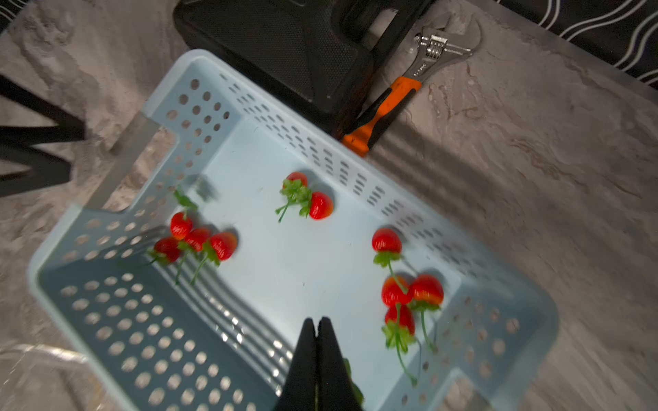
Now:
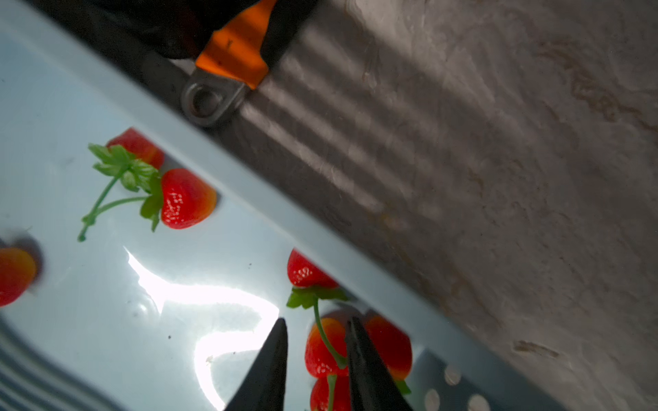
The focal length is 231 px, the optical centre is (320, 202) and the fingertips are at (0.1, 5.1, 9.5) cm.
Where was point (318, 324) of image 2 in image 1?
[390, 275]
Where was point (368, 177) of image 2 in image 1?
[420, 203]
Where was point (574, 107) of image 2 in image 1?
[534, 172]
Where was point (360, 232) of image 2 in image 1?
[415, 224]
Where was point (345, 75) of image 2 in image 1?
[406, 154]
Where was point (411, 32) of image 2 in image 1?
[441, 134]
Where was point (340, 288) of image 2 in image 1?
[404, 257]
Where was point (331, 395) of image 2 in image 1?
[398, 314]
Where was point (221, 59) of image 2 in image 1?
[347, 146]
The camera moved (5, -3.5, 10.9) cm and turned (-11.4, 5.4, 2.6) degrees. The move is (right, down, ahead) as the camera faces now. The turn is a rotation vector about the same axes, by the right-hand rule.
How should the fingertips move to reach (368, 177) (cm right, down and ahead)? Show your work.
Same point in image 1: (420, 203)
Lens distortion: small
Corrected for the turn = (420, 203) rotated by (11.4, -5.4, -2.6) degrees = (396, 153)
Parallax in x = 396 - 368 = 28 px
Pixels from centre = 396 - 320 = 76 px
Depth = (focal length × move right - pixels from centre × move ahead) / parallax = (231 × 5 - 76 × 10.9) / 28 = (1155 - 828.4) / 28 = 326.6 / 28 = 11.7 cm
Right of the camera = (x - centre x) × depth / focal length = (368 - 320) × 11.7 / 231 = 2.4 cm
Down from the camera = (y - centre y) × depth / focal length = (177 - 202) × 11.7 / 231 = -1.3 cm
From the fingertips = (right, down, depth) - fingertips = (2.4, -1.3, 11.7) - (0.1, 5.1, 9.5) = (2.3, -6.4, 2.2) cm
Between the fingers? no
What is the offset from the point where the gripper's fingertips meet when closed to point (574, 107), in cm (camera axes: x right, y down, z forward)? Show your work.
Same point in image 1: (534, 172)
Lens distortion: small
Corrected for the turn = (534, 172) rotated by (11.4, -5.4, -2.6) degrees = (503, 119)
Parallax in x = 503 - 574 = -71 px
Pixels from centre = 503 - 320 = 183 px
Depth = (focal length × move right - pixels from centre × move ahead) / parallax = (231 × 5 - 183 × 10.9) / (-71) = (1155 - 1994.7) / (-71) = -839.7 / (-71) = 11.8 cm
Right of the camera ≈ 13.0 cm
Down from the camera ≈ -4.5 cm
From the fingertips = (right, down, depth) - fingertips = (13.0, -4.5, 11.8) - (0.1, 5.1, 9.5) = (12.9, -9.6, 2.3) cm
Between the fingers? no
